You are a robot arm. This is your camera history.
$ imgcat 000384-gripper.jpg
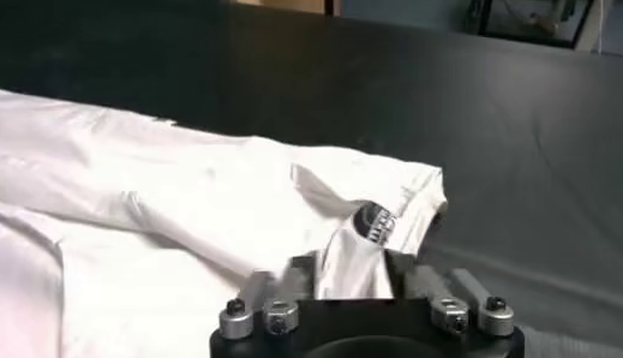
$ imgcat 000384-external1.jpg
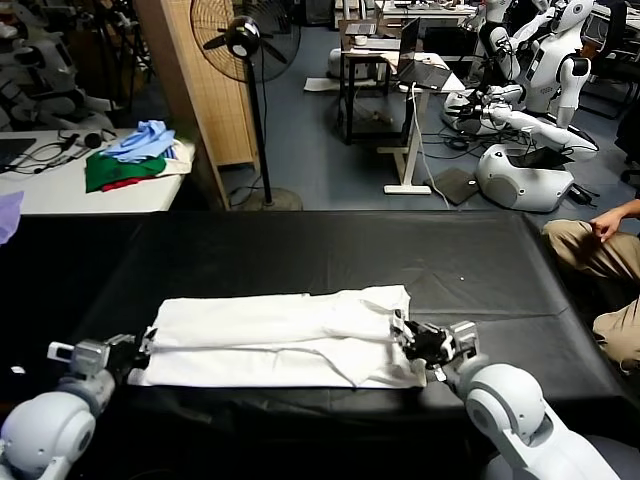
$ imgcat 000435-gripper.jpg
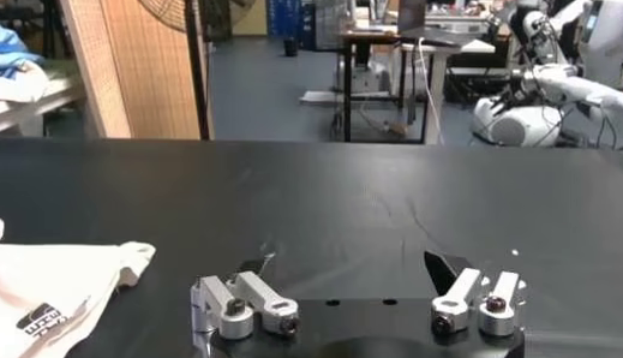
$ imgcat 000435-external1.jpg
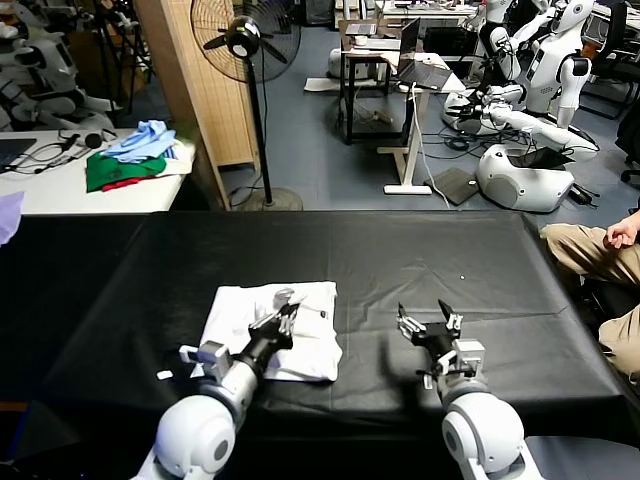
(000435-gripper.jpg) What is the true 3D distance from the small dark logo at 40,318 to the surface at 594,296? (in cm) 42.0cm.
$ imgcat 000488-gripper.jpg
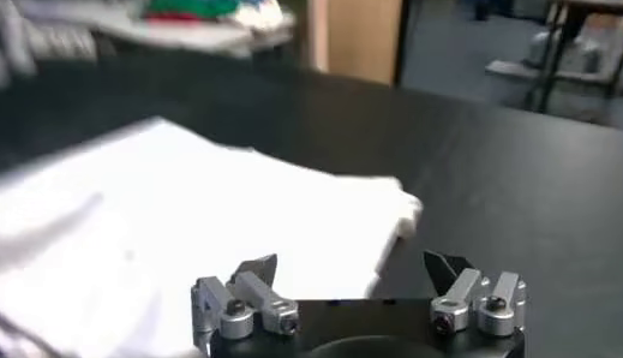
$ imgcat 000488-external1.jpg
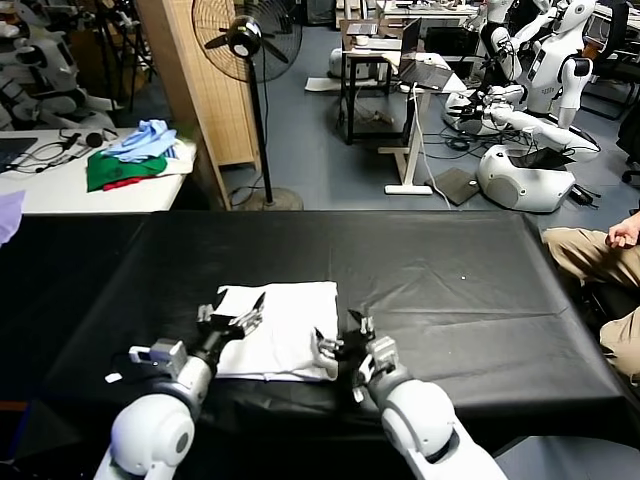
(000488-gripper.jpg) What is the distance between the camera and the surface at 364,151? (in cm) 45.9cm.
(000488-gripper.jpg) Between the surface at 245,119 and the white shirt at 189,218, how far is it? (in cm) 24.2cm.
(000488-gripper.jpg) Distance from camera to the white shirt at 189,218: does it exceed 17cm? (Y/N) Y.
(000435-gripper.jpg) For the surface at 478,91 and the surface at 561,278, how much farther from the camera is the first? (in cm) 330.0cm.
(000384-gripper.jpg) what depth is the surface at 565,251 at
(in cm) 26.9cm.
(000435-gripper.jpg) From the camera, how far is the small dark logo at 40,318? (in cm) 27.8cm.
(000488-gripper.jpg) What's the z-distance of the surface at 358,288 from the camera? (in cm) 26.9cm.
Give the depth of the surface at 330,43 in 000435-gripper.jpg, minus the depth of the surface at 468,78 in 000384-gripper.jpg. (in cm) 546.2cm.
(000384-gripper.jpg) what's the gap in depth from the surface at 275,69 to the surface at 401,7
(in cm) 223.1cm.
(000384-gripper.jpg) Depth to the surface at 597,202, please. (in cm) 29.8cm.
